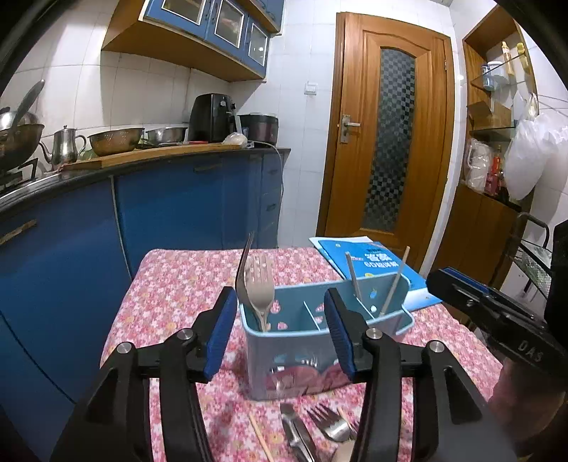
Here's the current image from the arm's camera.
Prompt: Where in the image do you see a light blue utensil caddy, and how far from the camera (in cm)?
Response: (295, 341), 14.9 centimetres

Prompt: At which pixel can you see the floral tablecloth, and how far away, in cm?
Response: (178, 284), 33.9 centimetres

